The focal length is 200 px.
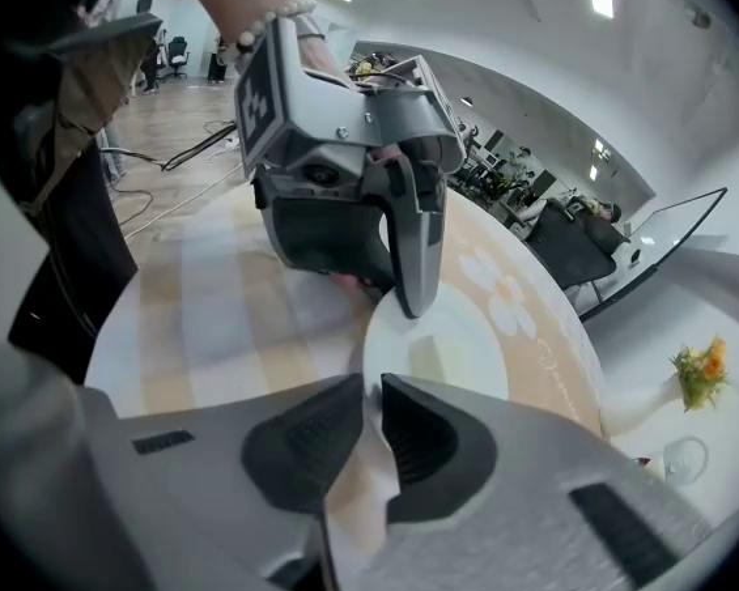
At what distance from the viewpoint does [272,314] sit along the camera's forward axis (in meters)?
0.12

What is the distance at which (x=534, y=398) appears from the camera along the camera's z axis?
184mm

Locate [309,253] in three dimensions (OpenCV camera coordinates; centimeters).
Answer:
(-4.1, -2.8, 12.8)

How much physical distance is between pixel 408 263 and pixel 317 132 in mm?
95

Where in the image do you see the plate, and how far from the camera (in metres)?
[475, 341], 0.157 metres

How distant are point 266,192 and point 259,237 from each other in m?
0.04

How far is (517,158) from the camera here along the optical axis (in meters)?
2.81

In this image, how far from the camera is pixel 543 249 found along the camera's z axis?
106.7 cm

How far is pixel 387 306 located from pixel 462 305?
3.05 inches

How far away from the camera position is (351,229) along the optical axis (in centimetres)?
13.1

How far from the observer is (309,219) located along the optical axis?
119mm

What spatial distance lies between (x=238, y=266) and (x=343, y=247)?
7.5 centimetres

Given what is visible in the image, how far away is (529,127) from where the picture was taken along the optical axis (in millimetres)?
2355

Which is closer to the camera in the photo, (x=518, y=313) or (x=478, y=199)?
(x=518, y=313)

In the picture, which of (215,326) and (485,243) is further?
(485,243)

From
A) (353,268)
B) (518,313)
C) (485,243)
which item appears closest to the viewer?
(353,268)

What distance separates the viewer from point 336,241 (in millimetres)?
131

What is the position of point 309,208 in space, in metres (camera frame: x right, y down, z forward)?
(-0.039, -0.056, 0.117)
